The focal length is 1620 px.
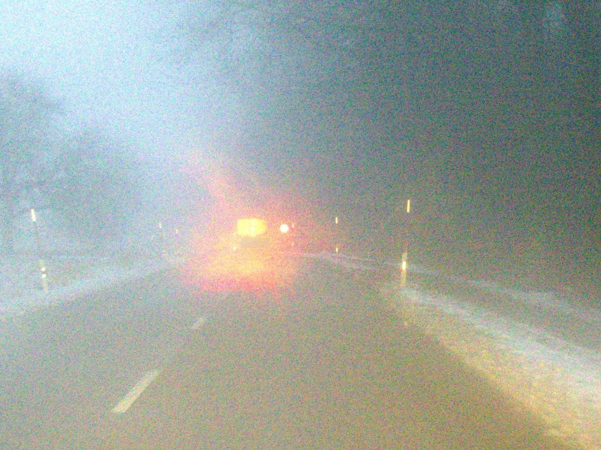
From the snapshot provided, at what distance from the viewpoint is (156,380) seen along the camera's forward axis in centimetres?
1651

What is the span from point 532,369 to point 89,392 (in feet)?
14.8

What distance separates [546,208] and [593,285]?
7.76 m

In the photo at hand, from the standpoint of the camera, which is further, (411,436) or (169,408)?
(169,408)

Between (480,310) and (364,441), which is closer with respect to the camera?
(364,441)

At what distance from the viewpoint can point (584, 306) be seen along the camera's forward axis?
113 ft

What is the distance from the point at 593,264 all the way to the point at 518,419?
2316cm

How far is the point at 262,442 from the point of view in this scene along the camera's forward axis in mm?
11872

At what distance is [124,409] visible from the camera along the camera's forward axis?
13.8 meters

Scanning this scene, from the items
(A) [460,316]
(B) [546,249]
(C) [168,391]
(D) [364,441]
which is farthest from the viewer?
(B) [546,249]

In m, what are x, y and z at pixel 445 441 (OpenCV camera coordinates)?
(1.07, 1.59, 11.93)

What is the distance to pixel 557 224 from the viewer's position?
4344cm

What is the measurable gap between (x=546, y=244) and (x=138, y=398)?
29825 mm

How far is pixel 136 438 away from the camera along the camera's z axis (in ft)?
40.0

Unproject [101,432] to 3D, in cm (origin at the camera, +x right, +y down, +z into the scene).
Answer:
(-152, 158, 1237)

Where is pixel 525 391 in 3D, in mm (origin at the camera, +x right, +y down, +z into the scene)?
(2111, 1551, 15192)

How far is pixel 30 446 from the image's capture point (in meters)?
11.6

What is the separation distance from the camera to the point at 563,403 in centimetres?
1393

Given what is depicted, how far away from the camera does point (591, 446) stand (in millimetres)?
11391

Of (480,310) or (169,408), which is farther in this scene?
(480,310)

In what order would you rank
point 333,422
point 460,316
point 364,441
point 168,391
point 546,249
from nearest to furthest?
point 364,441
point 333,422
point 168,391
point 460,316
point 546,249

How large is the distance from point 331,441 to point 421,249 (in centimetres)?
2913

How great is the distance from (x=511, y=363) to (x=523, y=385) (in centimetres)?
251
